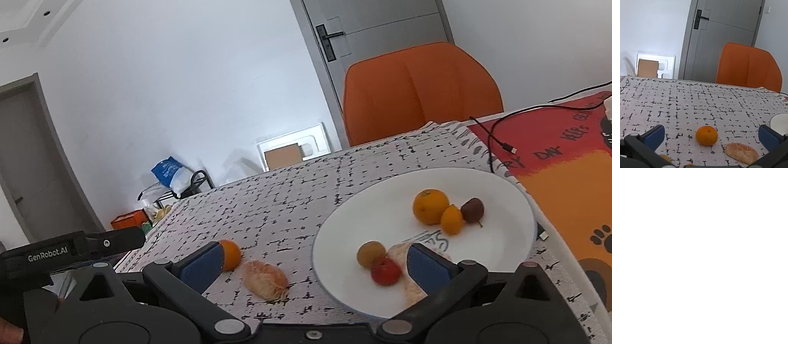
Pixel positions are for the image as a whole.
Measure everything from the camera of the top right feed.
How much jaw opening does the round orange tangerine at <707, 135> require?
approx. 4.4 centimetres
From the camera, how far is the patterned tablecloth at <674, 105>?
approx. 38.2 centimetres
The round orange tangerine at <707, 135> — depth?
approx. 26.7 centimetres
